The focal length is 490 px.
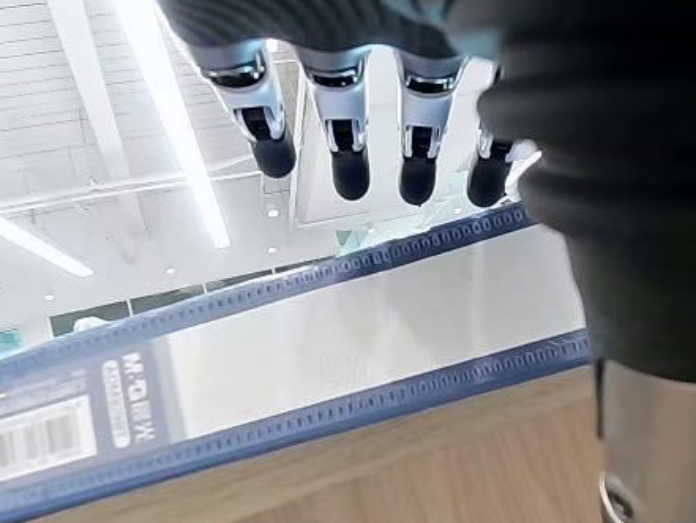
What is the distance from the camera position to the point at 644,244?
0.055m

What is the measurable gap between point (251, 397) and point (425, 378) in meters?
0.035

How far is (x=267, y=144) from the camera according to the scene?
0.531ft

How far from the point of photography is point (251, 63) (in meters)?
0.102

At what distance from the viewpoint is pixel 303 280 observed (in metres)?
0.106

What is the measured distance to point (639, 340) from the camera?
62 mm

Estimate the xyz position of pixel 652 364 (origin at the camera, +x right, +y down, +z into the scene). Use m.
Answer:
(0.040, 0.013, 0.062)

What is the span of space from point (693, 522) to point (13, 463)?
4.94 inches

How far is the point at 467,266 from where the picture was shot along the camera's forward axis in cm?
10.1

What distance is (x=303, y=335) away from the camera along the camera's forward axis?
102 mm

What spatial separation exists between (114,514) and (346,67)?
0.408 ft

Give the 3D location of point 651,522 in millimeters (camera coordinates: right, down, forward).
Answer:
(48, 41, 72)

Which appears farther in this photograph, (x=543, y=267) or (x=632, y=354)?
(x=543, y=267)

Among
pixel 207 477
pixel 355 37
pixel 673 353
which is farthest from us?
pixel 207 477

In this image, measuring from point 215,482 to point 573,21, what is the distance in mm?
127

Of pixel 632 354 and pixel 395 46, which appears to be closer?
pixel 632 354

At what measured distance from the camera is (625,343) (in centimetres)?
6.3

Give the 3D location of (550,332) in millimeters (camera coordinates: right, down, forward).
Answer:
(39, 14, 93)

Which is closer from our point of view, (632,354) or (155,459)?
(632,354)

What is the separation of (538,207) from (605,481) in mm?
50

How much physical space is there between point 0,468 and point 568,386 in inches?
5.64

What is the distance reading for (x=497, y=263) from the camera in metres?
0.100

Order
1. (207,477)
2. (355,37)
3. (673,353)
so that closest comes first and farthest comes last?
(673,353) → (355,37) → (207,477)
